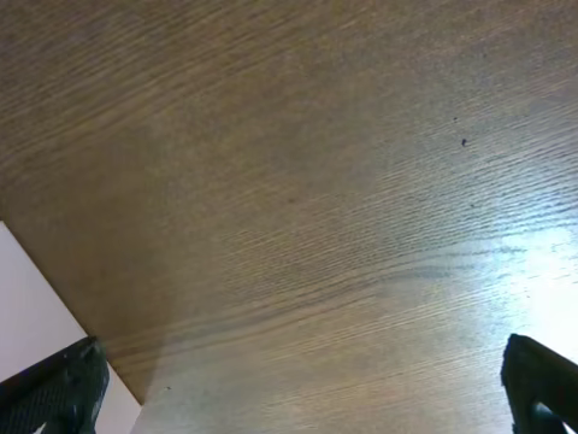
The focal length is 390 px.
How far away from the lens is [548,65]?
210 mm

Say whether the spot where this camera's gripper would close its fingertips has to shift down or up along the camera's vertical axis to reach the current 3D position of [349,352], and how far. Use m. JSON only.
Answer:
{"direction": "down", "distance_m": 0.068}

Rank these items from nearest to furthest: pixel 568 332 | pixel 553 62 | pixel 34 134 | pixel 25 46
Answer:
pixel 553 62
pixel 25 46
pixel 34 134
pixel 568 332

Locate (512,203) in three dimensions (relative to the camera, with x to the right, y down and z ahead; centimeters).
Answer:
(14.0, -0.9, 24.1)

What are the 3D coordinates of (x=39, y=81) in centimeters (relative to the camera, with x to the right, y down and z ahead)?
(-15.1, -8.2, 23.7)

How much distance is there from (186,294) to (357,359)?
13.8 centimetres

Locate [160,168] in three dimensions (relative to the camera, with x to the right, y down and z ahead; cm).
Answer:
(-8.2, -3.1, 25.2)

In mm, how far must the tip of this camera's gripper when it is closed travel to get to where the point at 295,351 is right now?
215

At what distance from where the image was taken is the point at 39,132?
24.9 centimetres

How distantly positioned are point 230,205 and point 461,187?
0.147 meters

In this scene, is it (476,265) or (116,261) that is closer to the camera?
(476,265)

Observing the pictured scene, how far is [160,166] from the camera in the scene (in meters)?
0.251

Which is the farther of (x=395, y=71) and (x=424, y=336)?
(x=424, y=336)

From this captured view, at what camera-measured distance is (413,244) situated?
25.7 cm

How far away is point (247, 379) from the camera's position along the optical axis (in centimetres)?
31.4

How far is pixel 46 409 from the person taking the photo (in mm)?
78

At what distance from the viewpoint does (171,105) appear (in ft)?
0.774

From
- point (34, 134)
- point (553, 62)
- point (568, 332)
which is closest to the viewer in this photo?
point (553, 62)

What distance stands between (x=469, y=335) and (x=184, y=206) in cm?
22.1

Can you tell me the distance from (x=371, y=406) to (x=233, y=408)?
11.5cm

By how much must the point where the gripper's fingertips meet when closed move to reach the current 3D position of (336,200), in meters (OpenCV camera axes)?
(0.029, -0.045, 0.155)

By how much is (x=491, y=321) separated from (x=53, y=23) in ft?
1.113

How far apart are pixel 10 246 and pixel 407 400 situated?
1.037ft

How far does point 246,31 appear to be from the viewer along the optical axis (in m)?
0.218

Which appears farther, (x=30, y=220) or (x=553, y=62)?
(x=30, y=220)

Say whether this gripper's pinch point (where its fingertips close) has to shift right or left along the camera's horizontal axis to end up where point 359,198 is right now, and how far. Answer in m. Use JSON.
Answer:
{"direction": "right", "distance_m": 0.043}

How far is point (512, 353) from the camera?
8.7 cm
